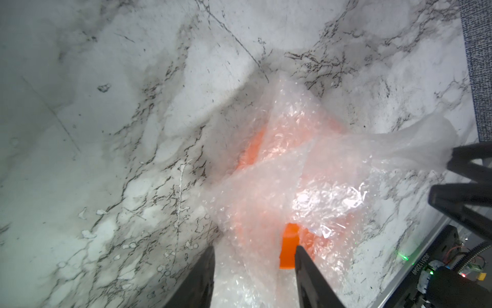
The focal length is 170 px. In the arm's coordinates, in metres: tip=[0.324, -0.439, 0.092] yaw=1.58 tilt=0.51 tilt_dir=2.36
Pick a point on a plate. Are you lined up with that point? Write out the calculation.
Plate: at (288, 248)
Spot straight below the gripper: (221, 203)
Error right in the image ≈ 0.056 m
Error up in the image ≈ -0.037 m
Image right, in the arm's axes = (cos(yaw), sin(yaw)) = (cos(1.58), sin(1.58)) = (-0.009, 1.000)
Image up, in the arm's axes = (-sin(yaw), cos(yaw)) = (-1.000, -0.009)
Move = error right * image right + error up * image up = 0.056 * (-0.009, 1.000) + (-0.037) * (-1.000, -0.009) = (0.036, 0.056) m
Goal = tip + move = (0.324, -0.439) + (0.036, 0.056) = (0.360, -0.383) m
Distance to move = sqrt(0.036^2 + 0.056^2) = 0.067 m
Lined up (within 0.02 m)? 0.067 >= 0.02, so no
